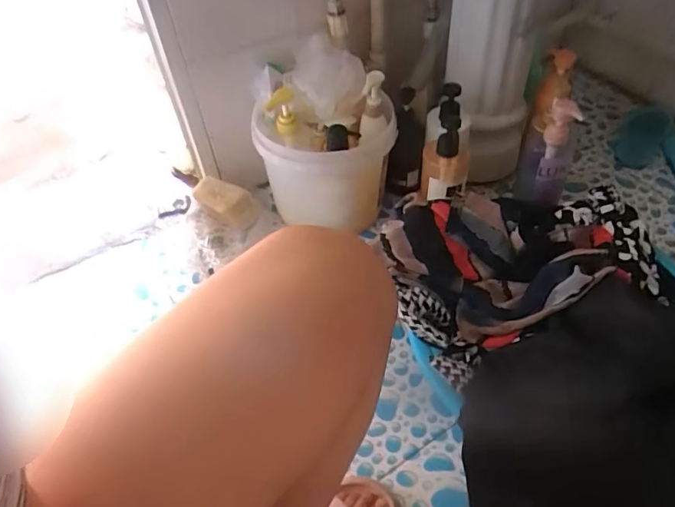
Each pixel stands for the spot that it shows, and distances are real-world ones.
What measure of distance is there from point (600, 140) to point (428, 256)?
752 millimetres

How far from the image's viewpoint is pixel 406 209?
69.6 centimetres

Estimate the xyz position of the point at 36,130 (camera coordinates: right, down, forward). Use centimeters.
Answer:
(-82.5, -34.0, 143.8)

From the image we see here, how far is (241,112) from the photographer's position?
2.884 ft

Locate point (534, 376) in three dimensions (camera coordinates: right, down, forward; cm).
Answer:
(22.6, 14.1, 54.9)

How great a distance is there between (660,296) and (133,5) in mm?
1773

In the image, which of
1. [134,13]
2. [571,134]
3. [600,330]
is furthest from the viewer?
[134,13]

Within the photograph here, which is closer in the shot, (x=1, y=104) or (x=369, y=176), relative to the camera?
(x=369, y=176)

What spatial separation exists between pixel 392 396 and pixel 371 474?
0.381ft

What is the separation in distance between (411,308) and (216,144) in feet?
1.86

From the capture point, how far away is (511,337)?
1.992 feet

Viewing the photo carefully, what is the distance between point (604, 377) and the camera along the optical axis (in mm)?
509

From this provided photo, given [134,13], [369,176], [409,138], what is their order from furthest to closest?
[134,13] → [409,138] → [369,176]

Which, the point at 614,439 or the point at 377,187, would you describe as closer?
the point at 614,439

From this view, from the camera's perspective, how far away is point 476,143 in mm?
942

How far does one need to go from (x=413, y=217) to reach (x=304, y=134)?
0.27 m

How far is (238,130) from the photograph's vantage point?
0.91m

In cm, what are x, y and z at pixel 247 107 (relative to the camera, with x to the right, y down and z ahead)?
(-15.1, -24.8, 85.7)

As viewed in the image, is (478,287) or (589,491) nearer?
(589,491)

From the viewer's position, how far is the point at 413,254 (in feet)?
2.10

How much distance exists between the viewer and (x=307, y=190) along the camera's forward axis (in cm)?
82.8

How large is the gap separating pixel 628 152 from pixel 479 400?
0.79 metres

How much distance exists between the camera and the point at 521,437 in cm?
52.7
